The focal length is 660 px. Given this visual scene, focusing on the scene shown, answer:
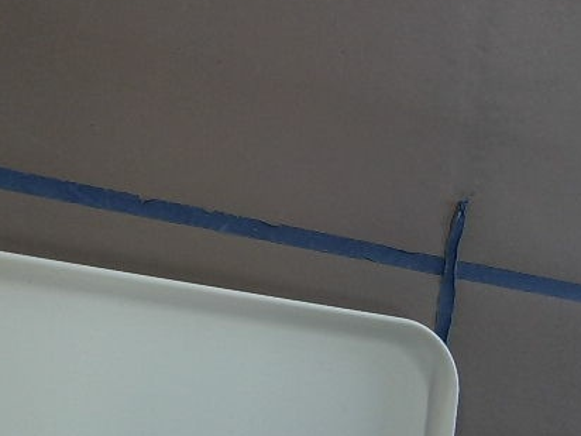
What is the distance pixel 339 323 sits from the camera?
1.092 ft

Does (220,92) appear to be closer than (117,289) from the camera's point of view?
No

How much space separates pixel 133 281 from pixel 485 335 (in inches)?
7.44

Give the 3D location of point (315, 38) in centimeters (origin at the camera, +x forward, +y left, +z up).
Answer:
(35.2, -1.3, 9.7)

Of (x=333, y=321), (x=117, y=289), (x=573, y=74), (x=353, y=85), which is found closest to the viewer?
(x=117, y=289)

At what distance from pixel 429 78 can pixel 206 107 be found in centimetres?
12.7

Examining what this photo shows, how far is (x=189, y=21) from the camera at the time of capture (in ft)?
1.105

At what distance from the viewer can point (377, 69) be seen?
1.178 feet

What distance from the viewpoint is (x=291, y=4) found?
351 mm

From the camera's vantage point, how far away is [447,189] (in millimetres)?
361

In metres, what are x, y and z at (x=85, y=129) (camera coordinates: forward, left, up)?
(0.318, 0.099, 0.043)

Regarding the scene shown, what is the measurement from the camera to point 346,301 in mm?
339

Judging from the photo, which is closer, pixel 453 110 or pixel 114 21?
pixel 114 21

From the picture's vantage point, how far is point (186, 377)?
12.35 inches

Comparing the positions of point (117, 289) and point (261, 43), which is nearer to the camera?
point (117, 289)

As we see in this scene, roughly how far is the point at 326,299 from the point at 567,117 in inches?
7.27

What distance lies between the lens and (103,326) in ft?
1.008

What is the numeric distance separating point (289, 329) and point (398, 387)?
6.5 centimetres

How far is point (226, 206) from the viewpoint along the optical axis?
0.330 m

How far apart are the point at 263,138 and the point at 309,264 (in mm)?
69

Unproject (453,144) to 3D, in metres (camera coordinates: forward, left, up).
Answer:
(0.365, -0.091, 0.041)

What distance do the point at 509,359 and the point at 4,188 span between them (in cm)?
27.3

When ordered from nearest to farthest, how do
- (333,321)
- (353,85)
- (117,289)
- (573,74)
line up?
(117,289) → (333,321) → (353,85) → (573,74)
